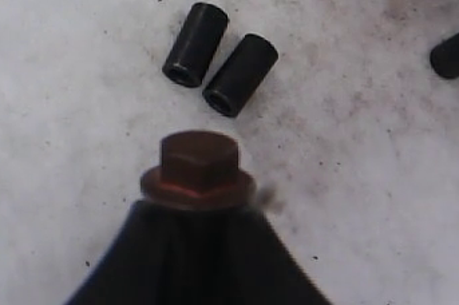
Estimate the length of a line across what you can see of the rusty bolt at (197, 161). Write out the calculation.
Physical span ≈ 1.3 cm
Opposite edges: (197, 131), (197, 209)
Span in the image = 209 − 131 = 78 px
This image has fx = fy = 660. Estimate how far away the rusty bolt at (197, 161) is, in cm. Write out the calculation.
Depth = focal length × physical span ÷ span in the image = 660 × 1.3 ÷ 78 = 11.0 cm
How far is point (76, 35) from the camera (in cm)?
28.0
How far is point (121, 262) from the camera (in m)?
0.092
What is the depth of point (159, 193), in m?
0.106
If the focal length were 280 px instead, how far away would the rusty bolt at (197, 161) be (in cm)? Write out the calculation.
Depth = focal length × physical span ÷ span in the image = 280 × 1.3 ÷ 78 = 4.7 cm
